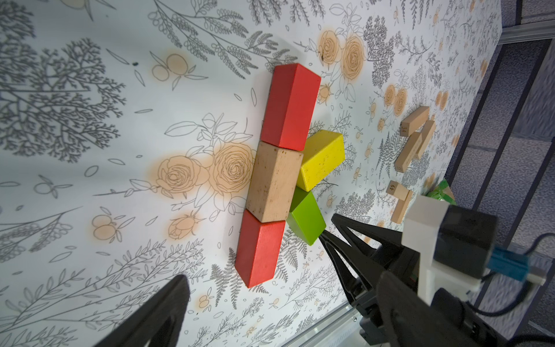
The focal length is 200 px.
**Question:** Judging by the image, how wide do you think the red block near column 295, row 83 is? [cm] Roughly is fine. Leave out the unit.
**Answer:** 4

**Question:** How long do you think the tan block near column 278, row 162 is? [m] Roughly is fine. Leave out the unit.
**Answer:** 0.06

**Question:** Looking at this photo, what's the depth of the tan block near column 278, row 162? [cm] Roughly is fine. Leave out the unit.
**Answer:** 15

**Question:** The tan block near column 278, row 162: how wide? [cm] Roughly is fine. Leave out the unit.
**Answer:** 4

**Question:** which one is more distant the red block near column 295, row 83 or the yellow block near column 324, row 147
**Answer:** yellow block

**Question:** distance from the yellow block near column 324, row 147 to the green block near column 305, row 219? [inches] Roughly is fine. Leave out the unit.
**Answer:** 3

